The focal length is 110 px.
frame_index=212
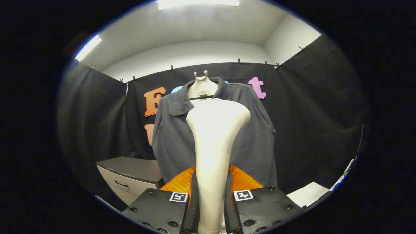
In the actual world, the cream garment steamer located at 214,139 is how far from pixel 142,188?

It comes to 45.5cm.

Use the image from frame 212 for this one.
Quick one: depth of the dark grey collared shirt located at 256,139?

Close to 32.8cm.

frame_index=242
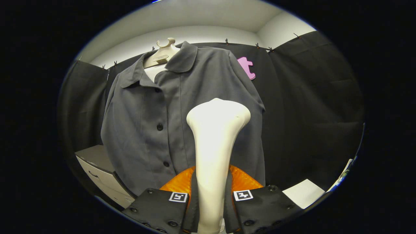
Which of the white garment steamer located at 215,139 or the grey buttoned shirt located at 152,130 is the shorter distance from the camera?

The white garment steamer is closer to the camera.

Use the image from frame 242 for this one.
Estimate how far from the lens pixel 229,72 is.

Close to 22.3cm.

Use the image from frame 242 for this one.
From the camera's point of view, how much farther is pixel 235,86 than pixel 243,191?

Something like 15.1cm.

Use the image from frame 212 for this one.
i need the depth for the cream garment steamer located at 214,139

11.5cm, roughly.

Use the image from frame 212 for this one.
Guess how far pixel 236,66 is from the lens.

105.4cm from the camera.

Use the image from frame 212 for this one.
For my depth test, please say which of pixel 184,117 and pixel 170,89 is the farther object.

Pixel 170,89 is the more distant one.

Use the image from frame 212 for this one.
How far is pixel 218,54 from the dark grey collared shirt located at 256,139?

Close to 142.7cm.

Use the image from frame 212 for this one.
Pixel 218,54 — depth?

That's 119.5cm.

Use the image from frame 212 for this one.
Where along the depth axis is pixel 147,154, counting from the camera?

Around 107.8cm.

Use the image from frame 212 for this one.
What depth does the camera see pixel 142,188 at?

I'd say 28.8cm.

